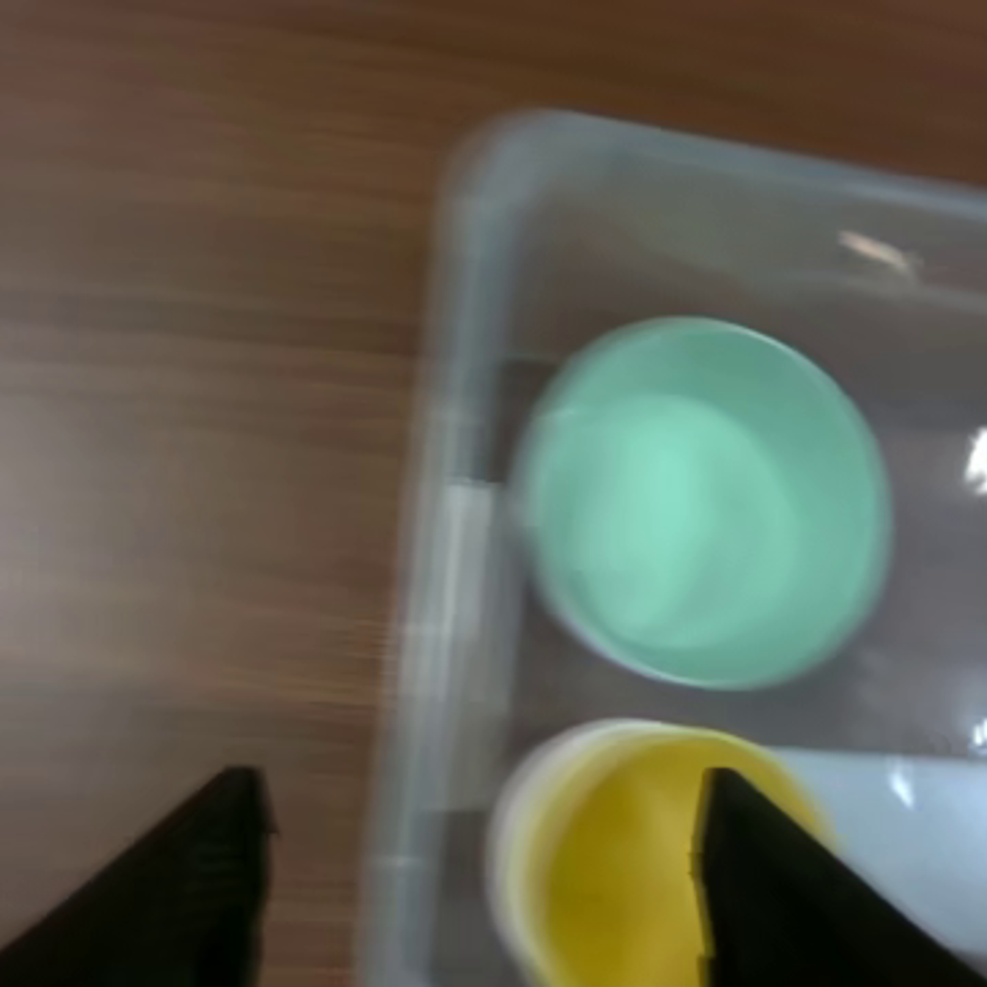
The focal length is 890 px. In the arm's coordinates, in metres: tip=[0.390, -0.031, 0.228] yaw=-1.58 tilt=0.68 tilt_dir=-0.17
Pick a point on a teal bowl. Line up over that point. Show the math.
Teal bowl: pixel (700, 481)
Where the gripper would land: (397, 724)
Gap right in the image ≈ 0.109 m
Gap up in the image ≈ 0.091 m
Image right, in the arm's axes = (cos(yaw), sin(yaw)) = (cos(-1.58), sin(-1.58)) = (-0.009, -1.000)
Image up, in the arm's axes = (-sin(yaw), cos(yaw)) = (1.000, -0.009)
Move = gap right × image right + gap up × image up = 0.109 × (-0.009, -1.000) + 0.091 × (1.000, -0.009) = (0.090, -0.110) m
New position = tip + move = (0.390, -0.031) + (0.090, -0.110) = (0.480, -0.141) m
Length of the move = √(0.090² + (-0.110)²) = 0.142 m
Already lined up (within 0.02 m)? 0.142 ≥ 0.02, so no
